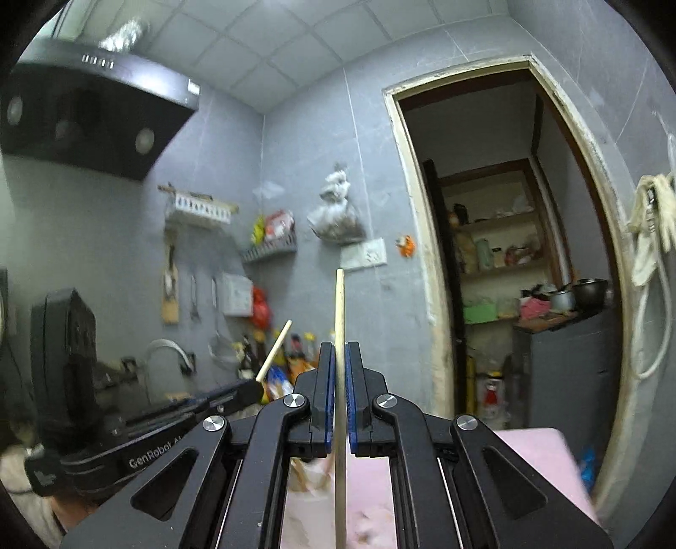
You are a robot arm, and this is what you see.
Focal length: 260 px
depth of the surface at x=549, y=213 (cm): 139.4
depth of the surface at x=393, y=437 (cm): 6.7
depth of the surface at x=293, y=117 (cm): 119.4
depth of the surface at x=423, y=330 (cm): 77.7
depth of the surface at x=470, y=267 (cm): 183.4
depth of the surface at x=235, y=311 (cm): 97.5
